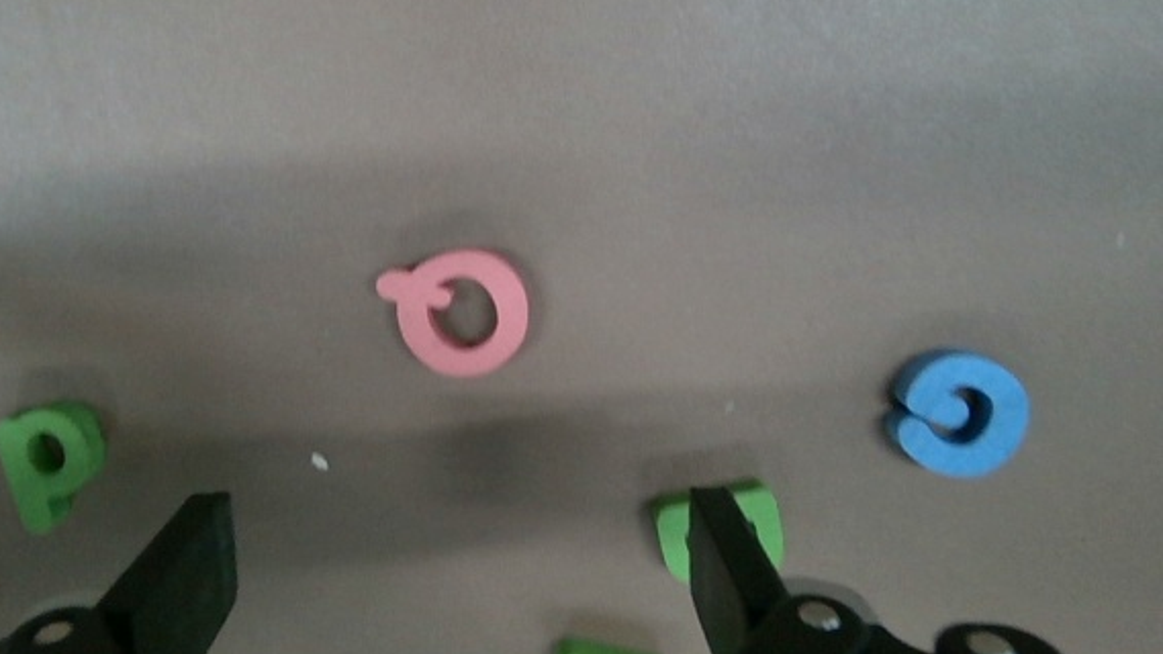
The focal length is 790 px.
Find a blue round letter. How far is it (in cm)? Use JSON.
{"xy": [959, 411], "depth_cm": 19.9}
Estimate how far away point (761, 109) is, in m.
0.197
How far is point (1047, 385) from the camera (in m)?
0.203
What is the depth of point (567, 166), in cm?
20.1
